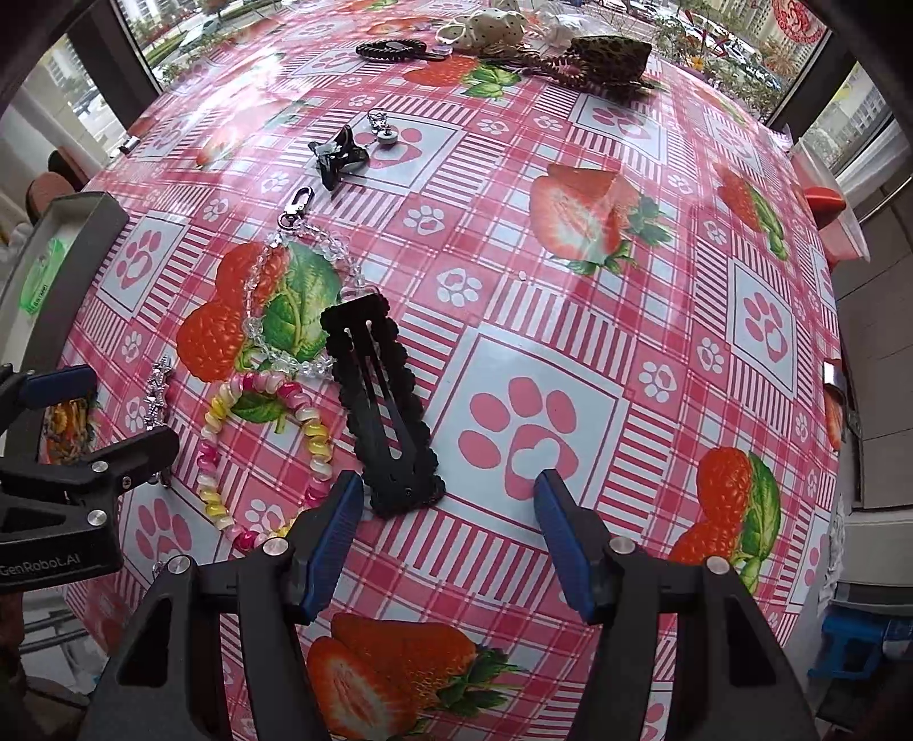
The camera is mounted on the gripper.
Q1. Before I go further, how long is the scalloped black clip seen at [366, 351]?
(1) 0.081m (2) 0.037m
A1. 1

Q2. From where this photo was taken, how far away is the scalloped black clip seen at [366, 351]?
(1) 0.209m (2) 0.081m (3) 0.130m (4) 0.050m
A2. 3

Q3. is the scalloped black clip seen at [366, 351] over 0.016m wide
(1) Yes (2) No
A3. 1

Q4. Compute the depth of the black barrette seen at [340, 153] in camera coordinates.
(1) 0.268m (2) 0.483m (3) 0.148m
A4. 3

